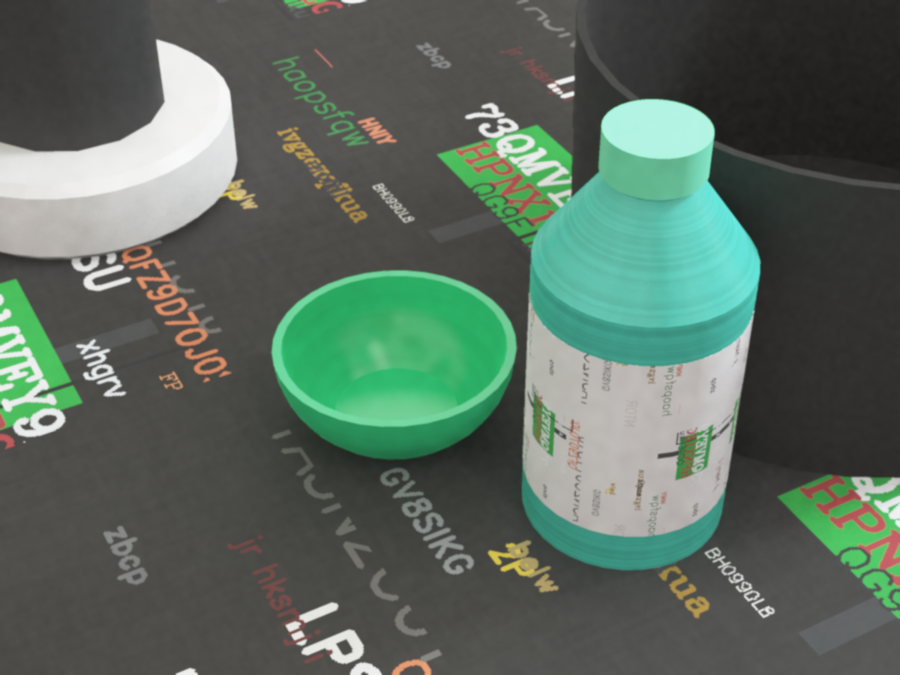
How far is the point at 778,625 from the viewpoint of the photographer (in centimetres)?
45.3

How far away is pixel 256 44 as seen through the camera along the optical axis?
73.0cm

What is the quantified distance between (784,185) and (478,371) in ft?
0.44

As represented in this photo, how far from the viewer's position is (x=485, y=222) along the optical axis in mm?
615

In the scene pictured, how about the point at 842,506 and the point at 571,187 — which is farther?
the point at 571,187

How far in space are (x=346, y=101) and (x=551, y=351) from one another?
0.29m

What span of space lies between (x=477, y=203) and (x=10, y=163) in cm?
18.5

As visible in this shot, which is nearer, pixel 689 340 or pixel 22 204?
pixel 689 340

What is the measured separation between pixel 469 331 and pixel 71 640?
0.559ft

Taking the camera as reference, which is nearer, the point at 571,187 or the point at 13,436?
the point at 13,436

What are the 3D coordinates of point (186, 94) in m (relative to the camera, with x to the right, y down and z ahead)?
(-0.108, -0.100, 0.625)

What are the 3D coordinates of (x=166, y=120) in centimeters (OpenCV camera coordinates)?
(-11.4, -8.7, 60.9)

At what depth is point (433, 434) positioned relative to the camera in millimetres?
479

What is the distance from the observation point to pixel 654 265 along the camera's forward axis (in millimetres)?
408

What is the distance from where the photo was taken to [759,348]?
1.568ft

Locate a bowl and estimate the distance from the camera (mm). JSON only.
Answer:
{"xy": [394, 361], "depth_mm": 539}

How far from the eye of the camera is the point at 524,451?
1.569 feet

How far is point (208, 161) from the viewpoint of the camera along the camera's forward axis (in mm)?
606
